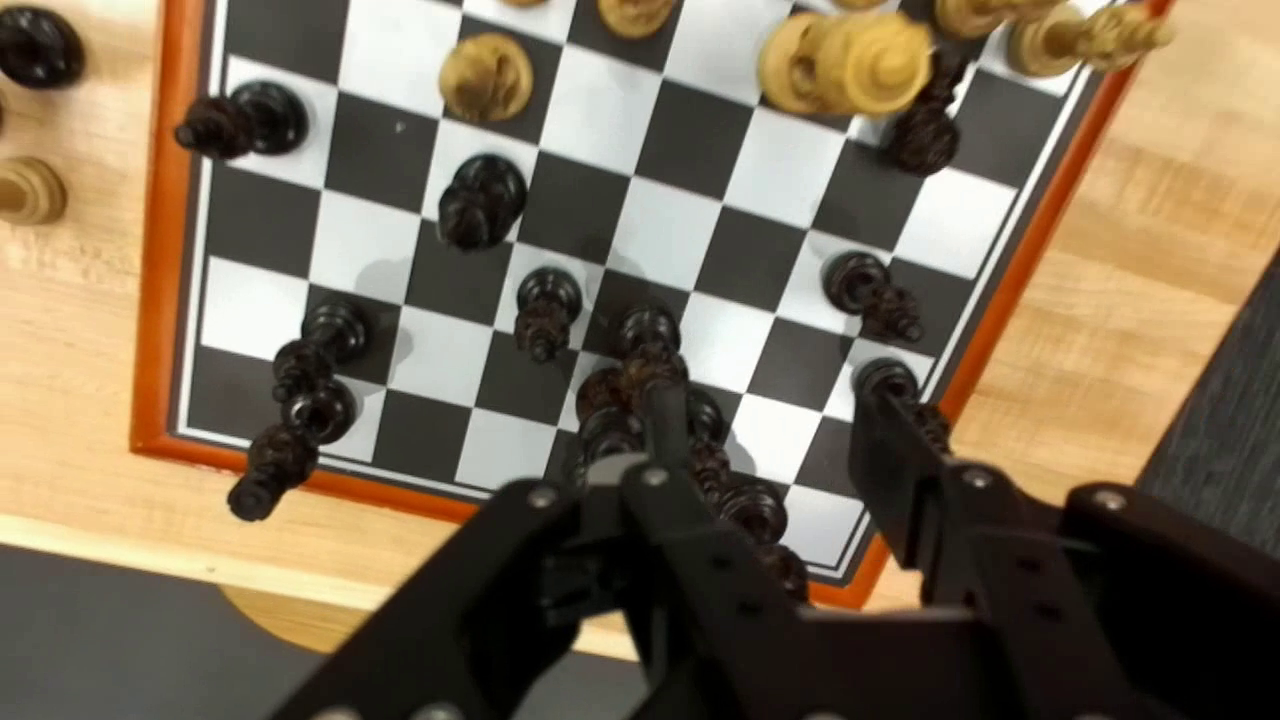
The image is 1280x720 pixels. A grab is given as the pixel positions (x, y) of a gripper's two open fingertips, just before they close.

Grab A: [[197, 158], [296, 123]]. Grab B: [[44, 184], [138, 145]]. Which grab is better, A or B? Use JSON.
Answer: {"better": "A", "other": "misses"}

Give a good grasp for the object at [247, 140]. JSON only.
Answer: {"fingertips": [[221, 184], [247, 65]]}

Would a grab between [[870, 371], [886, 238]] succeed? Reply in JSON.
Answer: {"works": true}

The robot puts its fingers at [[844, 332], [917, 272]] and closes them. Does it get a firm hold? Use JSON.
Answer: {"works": true}

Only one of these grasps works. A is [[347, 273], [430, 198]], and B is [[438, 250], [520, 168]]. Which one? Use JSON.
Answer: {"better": "B", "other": "finger_hits_object"}

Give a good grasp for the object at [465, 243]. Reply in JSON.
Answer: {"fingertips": [[446, 269], [510, 155]]}

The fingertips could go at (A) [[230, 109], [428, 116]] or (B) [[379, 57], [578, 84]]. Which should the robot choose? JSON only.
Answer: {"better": "B", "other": "misses"}

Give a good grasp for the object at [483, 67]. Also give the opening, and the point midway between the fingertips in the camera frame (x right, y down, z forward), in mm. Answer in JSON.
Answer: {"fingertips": [[420, 73], [539, 87]], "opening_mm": 38, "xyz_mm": [-51, -90, 234]}

